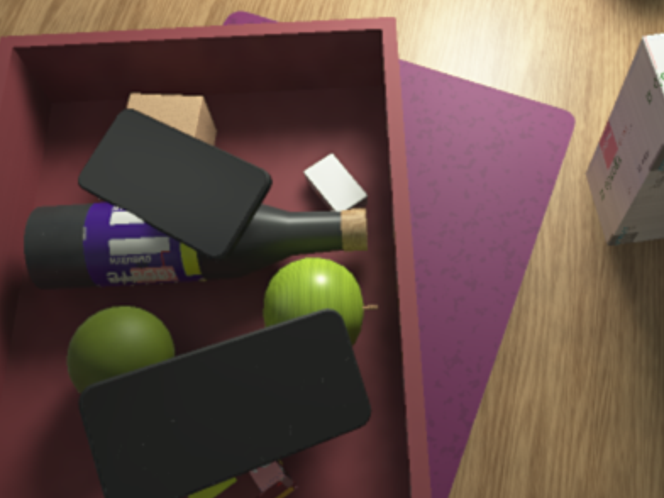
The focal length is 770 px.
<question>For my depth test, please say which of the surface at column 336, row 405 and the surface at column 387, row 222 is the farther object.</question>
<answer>The surface at column 387, row 222.</answer>
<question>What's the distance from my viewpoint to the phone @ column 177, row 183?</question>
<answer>0.536 meters.</answer>
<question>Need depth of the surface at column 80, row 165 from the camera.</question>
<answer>0.633 meters.</answer>
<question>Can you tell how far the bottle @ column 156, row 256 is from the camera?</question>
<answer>0.536 meters.</answer>
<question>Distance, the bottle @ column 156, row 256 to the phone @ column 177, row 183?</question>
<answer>0.051 meters.</answer>
